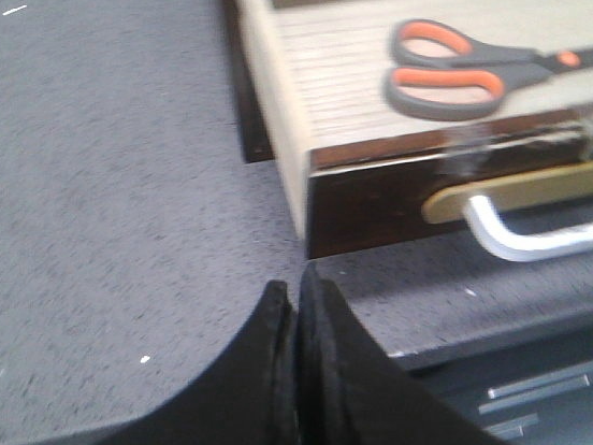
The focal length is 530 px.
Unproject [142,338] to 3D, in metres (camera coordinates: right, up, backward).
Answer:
(-0.103, -0.077, -0.359)

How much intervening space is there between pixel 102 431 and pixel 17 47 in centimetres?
39.1

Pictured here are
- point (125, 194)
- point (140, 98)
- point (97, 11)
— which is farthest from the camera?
point (97, 11)

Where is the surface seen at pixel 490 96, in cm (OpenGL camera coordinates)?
(11.6, 7.6, -31.2)

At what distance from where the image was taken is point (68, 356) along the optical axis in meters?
0.351

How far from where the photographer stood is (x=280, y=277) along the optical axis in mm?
381

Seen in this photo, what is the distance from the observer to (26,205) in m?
0.417

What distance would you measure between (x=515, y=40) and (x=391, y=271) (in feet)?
0.581

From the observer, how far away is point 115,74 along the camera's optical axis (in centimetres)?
50.2

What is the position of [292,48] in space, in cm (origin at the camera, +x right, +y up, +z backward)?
(-0.2, 11.4, -34.1)

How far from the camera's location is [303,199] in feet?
0.766

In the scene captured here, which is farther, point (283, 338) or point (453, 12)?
point (453, 12)

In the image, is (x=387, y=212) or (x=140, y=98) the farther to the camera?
(x=140, y=98)

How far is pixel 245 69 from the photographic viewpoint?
0.358 metres

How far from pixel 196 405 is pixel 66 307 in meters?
0.334

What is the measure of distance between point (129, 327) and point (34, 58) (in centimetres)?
31.1

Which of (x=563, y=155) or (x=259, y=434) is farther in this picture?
(x=563, y=155)

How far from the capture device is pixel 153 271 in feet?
1.261

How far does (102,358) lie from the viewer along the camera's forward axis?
0.351m

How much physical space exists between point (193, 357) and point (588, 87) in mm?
302

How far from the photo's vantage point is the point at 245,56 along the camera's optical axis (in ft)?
1.139

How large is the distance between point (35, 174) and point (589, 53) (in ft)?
1.367

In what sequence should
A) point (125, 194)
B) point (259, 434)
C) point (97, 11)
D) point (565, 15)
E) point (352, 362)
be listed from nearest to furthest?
1. point (259, 434)
2. point (352, 362)
3. point (565, 15)
4. point (125, 194)
5. point (97, 11)
